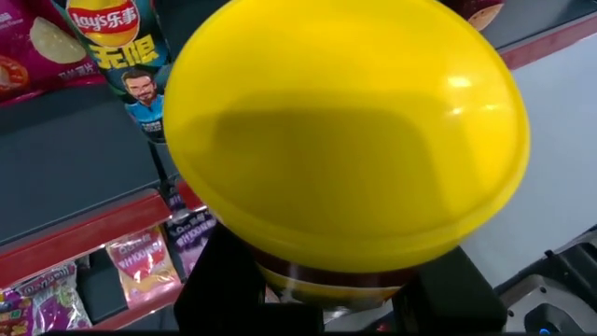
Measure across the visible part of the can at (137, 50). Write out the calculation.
Actual size ~ 6.0 cm
Endpoints: (103, 74), (162, 34)
Size in the image = sqrt((162 - 103)**2 + (74 - 34)**2) = 71 px
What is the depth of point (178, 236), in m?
0.702
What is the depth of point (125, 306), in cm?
64.4
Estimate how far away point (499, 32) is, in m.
0.466
